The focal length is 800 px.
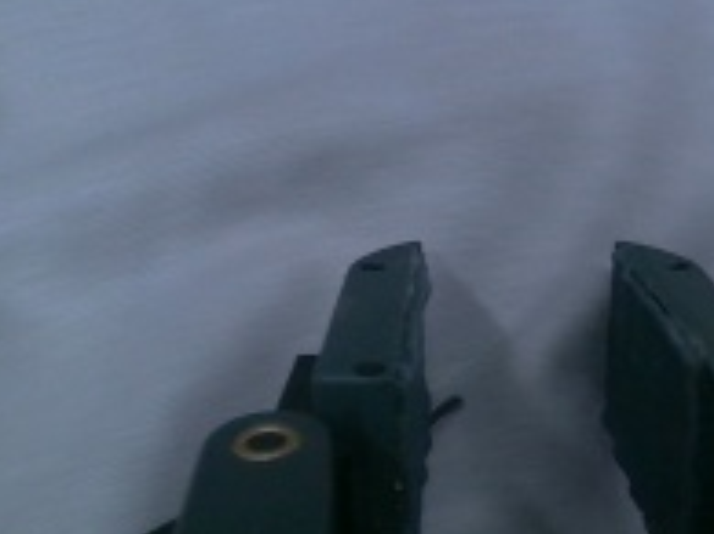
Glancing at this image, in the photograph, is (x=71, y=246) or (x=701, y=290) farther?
(x=71, y=246)

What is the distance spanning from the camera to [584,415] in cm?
9.6

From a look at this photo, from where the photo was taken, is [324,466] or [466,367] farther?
[466,367]

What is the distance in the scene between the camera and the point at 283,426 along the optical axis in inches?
2.79

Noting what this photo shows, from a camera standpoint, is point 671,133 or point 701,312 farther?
point 671,133

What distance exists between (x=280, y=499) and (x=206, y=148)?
66 mm

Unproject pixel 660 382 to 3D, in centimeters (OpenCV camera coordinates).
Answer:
(3.0, 1.2, 7.7)

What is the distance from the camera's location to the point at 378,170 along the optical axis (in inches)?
4.50

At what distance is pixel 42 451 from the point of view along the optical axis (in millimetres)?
102

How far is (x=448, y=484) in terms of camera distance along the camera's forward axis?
95 millimetres

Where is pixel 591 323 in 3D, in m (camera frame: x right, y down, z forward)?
(0.030, 0.007, 0.100)

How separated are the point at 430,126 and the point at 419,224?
0.60 inches

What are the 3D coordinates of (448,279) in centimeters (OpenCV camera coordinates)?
(1.2, 0.2, 10.6)

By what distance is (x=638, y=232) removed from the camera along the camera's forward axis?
10.5cm

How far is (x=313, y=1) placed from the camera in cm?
13.9

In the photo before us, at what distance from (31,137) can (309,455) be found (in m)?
0.075

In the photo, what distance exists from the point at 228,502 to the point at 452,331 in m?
0.047

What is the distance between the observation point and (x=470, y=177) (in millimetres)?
111

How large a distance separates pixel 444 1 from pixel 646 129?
0.042 m

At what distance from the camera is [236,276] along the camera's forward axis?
0.109 meters
